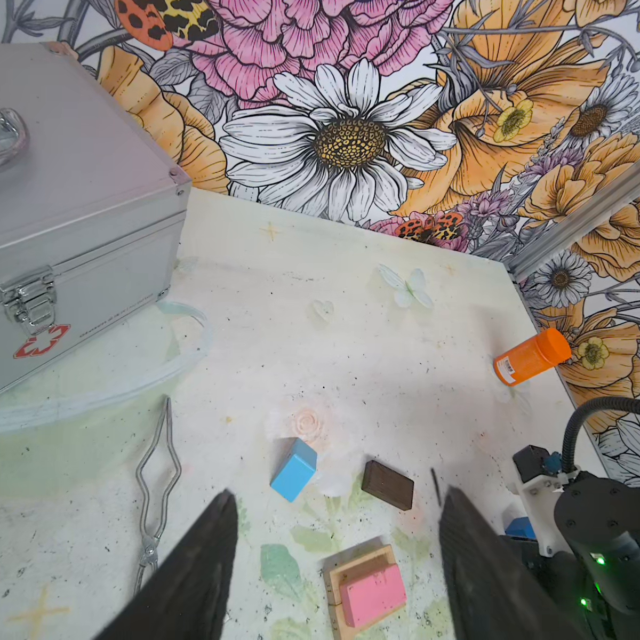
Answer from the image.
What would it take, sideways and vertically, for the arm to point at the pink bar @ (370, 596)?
0.028 metres right, 0.275 metres down.
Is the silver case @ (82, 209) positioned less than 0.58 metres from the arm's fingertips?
Yes.
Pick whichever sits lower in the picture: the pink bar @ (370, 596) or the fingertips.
The pink bar @ (370, 596).
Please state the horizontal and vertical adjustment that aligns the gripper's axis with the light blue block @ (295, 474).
0.042 metres left, 0.210 metres down.
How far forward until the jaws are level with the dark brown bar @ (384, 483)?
0.215 metres.
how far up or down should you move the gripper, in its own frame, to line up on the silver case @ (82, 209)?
0.037 metres up.
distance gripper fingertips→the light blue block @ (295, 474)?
0.285 metres.
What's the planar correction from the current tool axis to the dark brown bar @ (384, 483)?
0.051 metres right, 0.256 metres down.
